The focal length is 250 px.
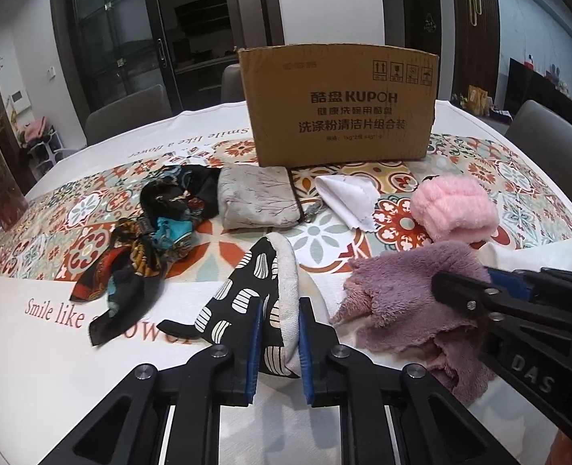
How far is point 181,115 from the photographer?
0.61 metres

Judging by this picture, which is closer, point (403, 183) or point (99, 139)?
point (403, 183)

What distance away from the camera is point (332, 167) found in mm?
298

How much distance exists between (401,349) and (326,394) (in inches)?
3.75

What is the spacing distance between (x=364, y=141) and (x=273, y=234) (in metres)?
0.19

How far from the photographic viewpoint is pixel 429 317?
0.12 metres

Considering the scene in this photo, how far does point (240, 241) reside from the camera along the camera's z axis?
0.722ft

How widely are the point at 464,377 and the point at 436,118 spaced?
0.55 metres

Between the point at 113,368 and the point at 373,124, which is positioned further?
the point at 373,124

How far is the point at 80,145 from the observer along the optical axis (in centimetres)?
136.4

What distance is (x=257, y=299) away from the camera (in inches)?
4.54

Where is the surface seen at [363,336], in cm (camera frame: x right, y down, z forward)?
(5.0, 6.6, 14.3)

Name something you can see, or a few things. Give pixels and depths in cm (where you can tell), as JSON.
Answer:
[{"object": "dark patterned scarf", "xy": [149, 246], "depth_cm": 19.1}, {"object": "black-and-white patterned mitt", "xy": [258, 290]}]

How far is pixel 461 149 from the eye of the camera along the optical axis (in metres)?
0.33

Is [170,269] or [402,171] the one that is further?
[402,171]

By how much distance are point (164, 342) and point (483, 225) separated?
0.28 m

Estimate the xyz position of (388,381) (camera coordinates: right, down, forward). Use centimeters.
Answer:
(3.4, 4.8, 6.5)

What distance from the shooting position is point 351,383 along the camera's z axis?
0.199ft
